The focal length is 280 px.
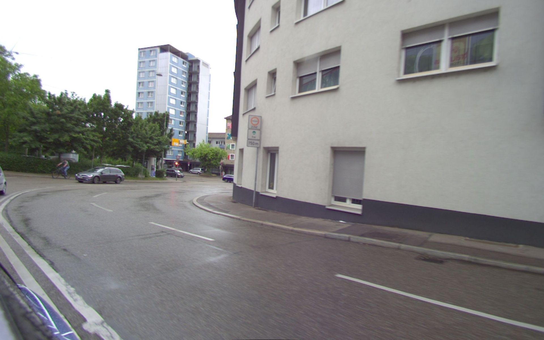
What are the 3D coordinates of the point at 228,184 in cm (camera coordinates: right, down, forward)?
(-600, 228, 4328)

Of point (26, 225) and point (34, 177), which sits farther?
point (34, 177)

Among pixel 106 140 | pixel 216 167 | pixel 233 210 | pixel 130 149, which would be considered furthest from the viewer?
pixel 216 167

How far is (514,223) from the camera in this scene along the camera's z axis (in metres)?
6.32

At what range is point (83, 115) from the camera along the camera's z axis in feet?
96.7

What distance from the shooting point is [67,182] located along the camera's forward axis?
73.8ft

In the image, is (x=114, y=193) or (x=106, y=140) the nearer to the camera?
(x=114, y=193)

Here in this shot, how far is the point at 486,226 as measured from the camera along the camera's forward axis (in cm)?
663

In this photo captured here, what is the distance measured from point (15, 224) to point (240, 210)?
6.93 m

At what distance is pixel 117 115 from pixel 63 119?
669cm

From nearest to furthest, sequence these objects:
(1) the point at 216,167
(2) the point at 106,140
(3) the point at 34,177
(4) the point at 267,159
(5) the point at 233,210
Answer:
(5) the point at 233,210 → (4) the point at 267,159 → (3) the point at 34,177 → (2) the point at 106,140 → (1) the point at 216,167

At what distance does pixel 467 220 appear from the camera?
22.7 feet

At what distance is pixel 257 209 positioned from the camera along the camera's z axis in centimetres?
1183

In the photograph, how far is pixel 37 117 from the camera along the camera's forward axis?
28.2 metres

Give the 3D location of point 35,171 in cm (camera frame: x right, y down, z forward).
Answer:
(-2383, 28, 2898)

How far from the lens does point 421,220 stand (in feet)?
24.9

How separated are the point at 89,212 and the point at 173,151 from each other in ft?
239

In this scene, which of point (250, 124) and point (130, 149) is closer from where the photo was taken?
point (250, 124)

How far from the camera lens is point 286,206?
11.0 meters

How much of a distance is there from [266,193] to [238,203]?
2.41 m

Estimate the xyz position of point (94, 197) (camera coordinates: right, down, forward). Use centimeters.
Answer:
(-878, 142, 1430)

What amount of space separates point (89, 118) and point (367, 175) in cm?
3476

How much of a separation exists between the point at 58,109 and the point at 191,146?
132 feet
